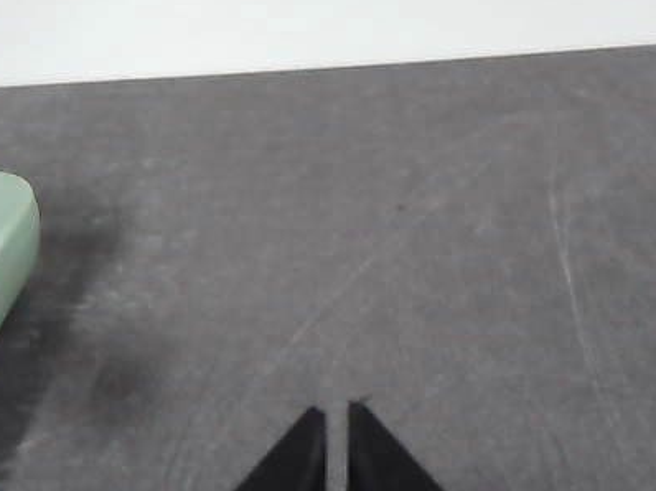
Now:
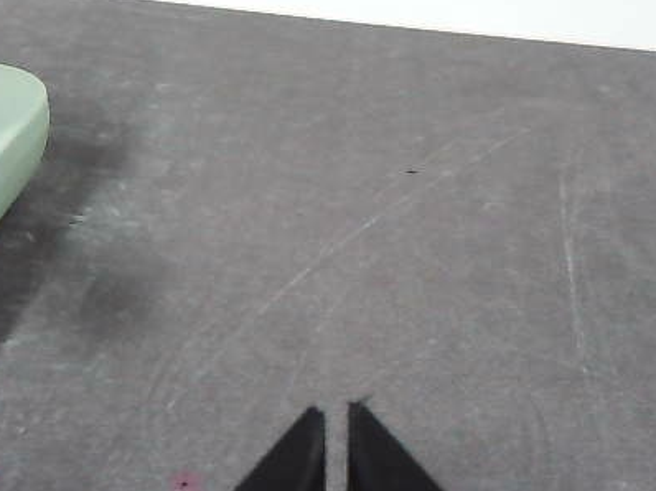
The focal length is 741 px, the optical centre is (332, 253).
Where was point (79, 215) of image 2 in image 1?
[81, 304]
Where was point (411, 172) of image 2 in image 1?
[400, 208]
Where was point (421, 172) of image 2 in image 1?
[409, 206]
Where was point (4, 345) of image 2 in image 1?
[19, 447]
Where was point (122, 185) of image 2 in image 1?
[120, 267]
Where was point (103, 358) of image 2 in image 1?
[116, 445]
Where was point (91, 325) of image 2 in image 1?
[102, 414]
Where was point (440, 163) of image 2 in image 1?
[428, 195]
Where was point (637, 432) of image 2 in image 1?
[655, 440]
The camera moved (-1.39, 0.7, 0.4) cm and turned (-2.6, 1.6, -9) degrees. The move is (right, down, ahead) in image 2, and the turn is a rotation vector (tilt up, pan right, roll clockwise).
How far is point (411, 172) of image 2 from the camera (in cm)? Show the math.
In image 1: (400, 208)
Lens distortion: small
Without the rotation = (400, 208) rotated by (2.6, -1.6, 9) degrees = (388, 184)
Parallax in x = 388 - 411 = -23 px
Pixels from centre = 388 - 332 = 56 px
Depth = (focal length · move right - pixels from centre · move ahead) / parallax = (741 · (-1.39) - 56 · 0.4) / (-23) = (-1029.99 - 22.4) / (-23) = -1052.39 / (-23) = 45.8 cm
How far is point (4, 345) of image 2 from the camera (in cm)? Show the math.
In image 1: (19, 447)
Lens distortion: small
Without the rotation = (19, 447) rotated by (2.6, -1.6, 9) degrees = (-27, 361)
Parallax in x = -27 - 4 = -31 px
Pixels from centre = -27 - 332 = -359 px
Depth = (focal length · move right - pixels from centre · move ahead) / parallax = (741 · (-1.39) - (-359) · 0.4) / (-31) = (-1029.99 - (-143.6)) / (-31) = -886.39 / (-31) = 28.6 cm
